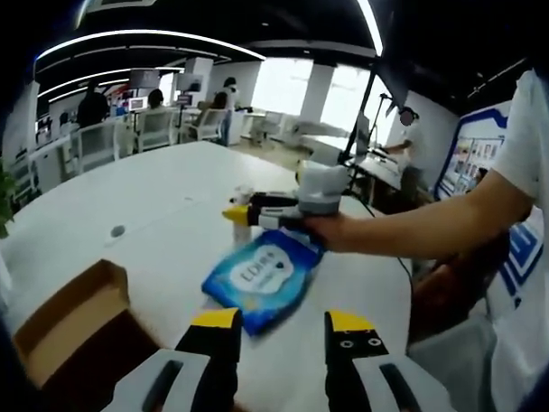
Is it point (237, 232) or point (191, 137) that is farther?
point (191, 137)

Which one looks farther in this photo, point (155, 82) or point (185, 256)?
point (155, 82)

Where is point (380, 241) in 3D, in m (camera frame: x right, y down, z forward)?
(0.163, 0.053, 0.256)

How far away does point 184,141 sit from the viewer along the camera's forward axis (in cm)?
283.7

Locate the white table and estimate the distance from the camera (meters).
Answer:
(165, 189), 0.511 meters

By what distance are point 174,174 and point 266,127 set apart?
4.397 metres

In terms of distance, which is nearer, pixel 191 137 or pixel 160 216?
pixel 160 216

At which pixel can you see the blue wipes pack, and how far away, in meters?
[259, 277], 0.262 meters

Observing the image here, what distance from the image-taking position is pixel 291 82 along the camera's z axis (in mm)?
4492

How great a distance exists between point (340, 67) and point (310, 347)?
5483mm

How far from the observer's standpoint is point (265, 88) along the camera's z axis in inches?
190.27

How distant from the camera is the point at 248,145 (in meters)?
4.135

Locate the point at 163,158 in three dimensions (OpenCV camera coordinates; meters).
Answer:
(-0.496, -0.220, 0.733)

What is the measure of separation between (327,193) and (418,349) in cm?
32.0

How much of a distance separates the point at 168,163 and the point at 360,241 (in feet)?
2.438

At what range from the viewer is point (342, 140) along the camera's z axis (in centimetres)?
293.0

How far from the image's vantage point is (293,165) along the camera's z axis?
3.389m

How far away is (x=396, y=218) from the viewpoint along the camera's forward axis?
9.91 inches

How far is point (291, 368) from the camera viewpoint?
0.593 feet
